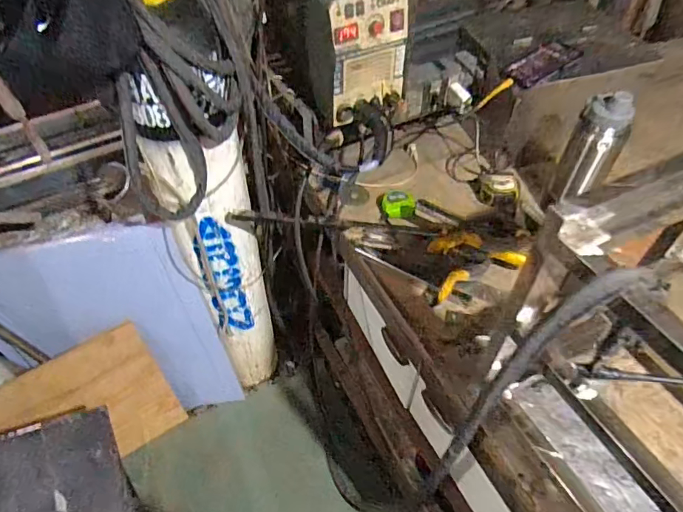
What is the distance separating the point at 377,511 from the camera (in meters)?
1.391

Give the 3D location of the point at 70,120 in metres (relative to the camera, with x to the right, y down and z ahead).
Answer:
(-0.778, -0.384, 1.341)

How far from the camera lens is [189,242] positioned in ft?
3.754

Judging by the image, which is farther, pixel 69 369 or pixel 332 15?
pixel 69 369

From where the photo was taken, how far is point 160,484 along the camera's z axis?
54.94 inches

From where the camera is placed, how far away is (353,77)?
3.130ft

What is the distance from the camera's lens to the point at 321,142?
3.503 ft

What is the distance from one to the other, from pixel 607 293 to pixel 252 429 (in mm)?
1232

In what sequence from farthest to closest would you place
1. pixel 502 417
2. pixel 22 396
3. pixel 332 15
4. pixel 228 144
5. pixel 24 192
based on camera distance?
pixel 24 192, pixel 22 396, pixel 228 144, pixel 332 15, pixel 502 417

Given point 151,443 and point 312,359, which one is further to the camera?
point 312,359

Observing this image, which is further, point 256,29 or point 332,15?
point 256,29

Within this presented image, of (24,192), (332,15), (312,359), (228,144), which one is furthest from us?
(312,359)

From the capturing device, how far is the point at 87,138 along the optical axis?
1.416 metres

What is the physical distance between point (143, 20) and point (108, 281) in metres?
0.840

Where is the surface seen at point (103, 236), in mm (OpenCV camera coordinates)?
(-582, -45, 1122)

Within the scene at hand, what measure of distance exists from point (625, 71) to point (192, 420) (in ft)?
4.790

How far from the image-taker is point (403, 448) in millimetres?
1408

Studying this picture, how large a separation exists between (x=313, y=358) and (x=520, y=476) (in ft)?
3.401

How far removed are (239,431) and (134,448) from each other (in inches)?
13.50

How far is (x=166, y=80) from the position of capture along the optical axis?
865 mm

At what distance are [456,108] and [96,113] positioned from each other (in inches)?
40.65

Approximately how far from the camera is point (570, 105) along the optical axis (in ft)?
3.701

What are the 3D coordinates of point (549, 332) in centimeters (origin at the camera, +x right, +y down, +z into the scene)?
(21.4, 8.3, 52.0)
